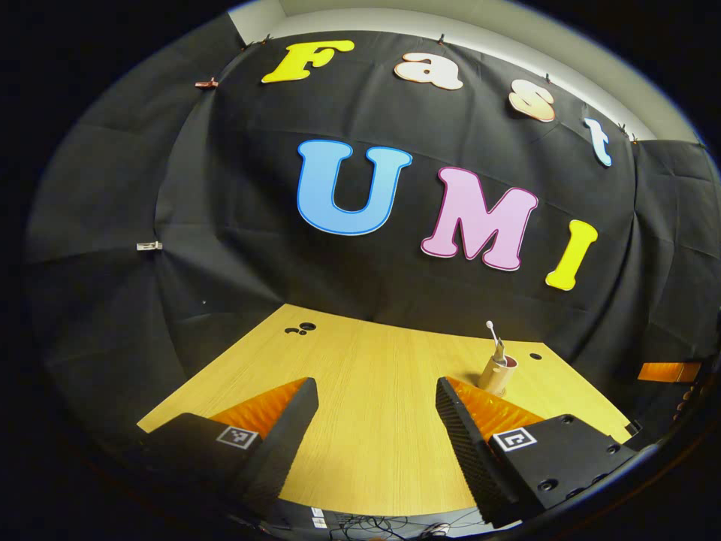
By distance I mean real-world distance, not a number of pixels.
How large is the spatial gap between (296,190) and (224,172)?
0.936 feet

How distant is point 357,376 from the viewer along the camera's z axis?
0.482 meters

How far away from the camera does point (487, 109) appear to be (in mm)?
514

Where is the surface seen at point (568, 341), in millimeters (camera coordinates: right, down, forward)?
(913, 354, 726)

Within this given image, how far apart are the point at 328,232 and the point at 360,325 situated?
34.7 centimetres

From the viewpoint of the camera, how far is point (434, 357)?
2.002 ft

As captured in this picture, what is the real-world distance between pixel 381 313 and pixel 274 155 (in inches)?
27.13

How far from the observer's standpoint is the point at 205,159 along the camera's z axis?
625 mm

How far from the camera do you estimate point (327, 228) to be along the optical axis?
2.332 ft

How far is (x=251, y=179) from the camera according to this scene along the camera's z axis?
0.669m

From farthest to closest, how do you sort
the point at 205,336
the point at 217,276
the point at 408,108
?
1. the point at 217,276
2. the point at 205,336
3. the point at 408,108

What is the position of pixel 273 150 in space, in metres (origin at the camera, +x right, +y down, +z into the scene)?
(-0.277, -0.423, 0.632)

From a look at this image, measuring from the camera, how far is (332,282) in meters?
0.791

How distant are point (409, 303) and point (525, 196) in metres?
0.562

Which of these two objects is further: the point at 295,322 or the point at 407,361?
the point at 295,322

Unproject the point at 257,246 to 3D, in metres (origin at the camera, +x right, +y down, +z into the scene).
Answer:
(-0.345, -0.094, 0.755)

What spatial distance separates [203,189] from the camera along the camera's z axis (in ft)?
2.163

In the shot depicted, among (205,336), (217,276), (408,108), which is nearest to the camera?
(408,108)

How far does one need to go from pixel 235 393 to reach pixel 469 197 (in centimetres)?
79.6

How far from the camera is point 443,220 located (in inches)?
26.21

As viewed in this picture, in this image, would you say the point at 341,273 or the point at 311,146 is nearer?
the point at 311,146

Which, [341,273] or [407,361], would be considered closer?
[407,361]

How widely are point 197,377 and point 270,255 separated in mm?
510
